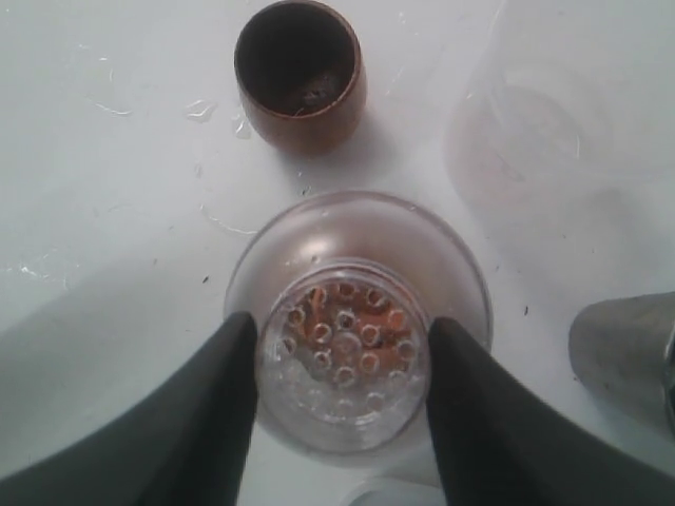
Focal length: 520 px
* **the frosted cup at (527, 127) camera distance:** 32.5 cm
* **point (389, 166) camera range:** 32.7 cm
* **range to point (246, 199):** 32.7 cm
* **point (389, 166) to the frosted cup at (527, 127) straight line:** 8.9 cm
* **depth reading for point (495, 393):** 8.6 cm
